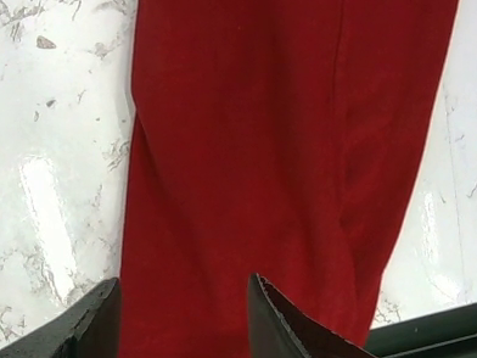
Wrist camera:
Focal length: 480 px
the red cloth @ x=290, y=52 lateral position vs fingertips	0.063 metres right
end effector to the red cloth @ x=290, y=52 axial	0.180 metres
